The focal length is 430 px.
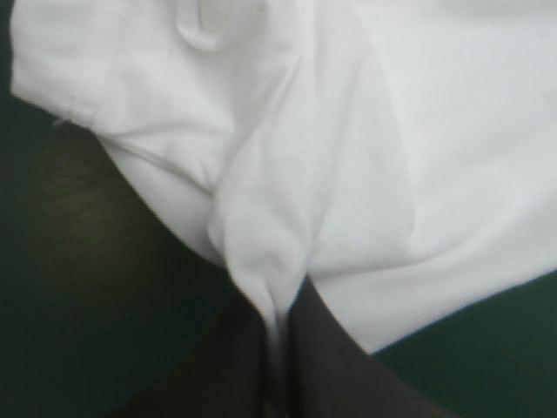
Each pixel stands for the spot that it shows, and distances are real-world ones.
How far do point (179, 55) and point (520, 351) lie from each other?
0.621 feet

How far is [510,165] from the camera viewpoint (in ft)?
0.524

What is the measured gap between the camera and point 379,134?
15.1 cm

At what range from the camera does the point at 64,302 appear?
0.567 feet

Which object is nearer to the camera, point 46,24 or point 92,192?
point 46,24

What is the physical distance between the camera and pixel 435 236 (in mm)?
152

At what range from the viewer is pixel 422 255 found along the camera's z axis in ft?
0.496

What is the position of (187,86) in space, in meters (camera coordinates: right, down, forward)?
(-0.028, -0.032, 0.137)

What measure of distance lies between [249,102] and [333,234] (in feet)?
0.170

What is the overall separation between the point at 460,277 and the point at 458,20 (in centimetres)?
9.2

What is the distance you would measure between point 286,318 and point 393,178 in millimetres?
73

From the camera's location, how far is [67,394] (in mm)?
182

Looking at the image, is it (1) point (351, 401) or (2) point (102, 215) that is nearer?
(1) point (351, 401)

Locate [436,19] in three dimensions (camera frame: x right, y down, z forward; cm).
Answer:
(5.7, -6.0, 15.5)

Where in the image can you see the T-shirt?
(287, 174)

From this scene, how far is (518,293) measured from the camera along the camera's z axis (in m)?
0.186

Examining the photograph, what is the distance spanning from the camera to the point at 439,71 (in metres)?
0.157

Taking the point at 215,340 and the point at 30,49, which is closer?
the point at 215,340
